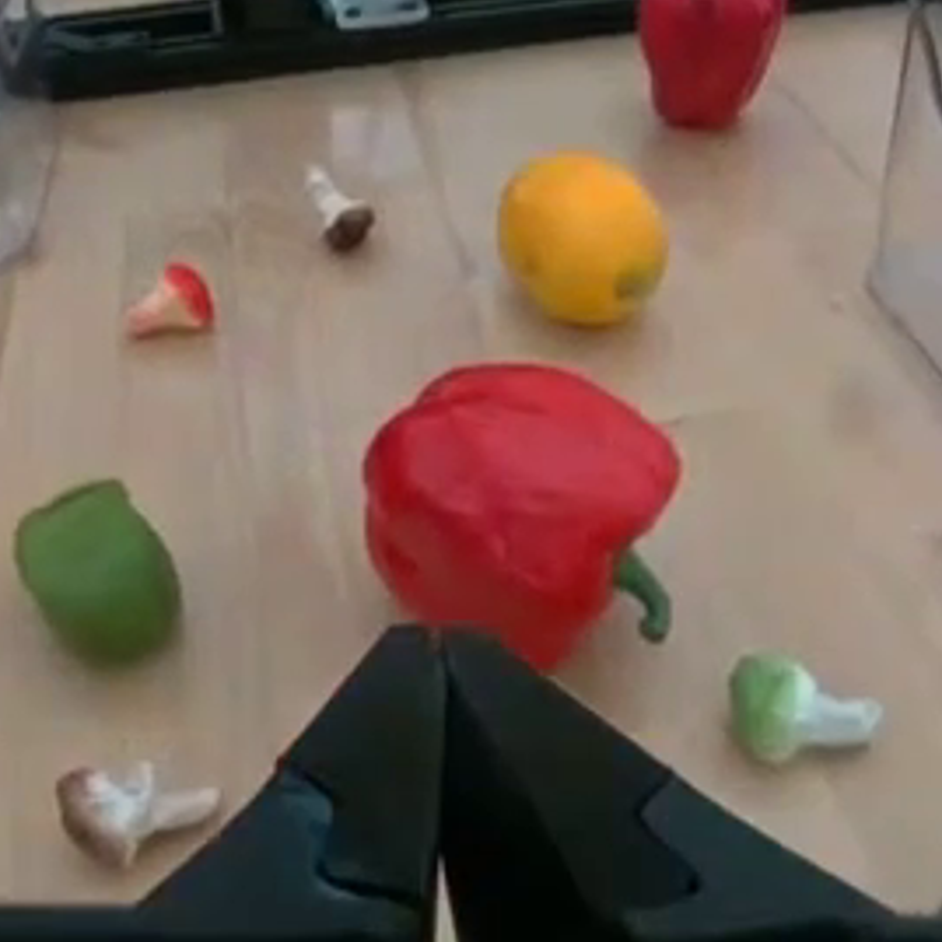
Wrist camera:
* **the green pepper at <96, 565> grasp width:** 4 centimeters
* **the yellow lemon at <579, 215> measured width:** 7 centimeters
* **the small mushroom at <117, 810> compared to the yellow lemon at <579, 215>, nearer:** the small mushroom
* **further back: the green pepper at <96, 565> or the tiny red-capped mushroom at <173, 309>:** the tiny red-capped mushroom
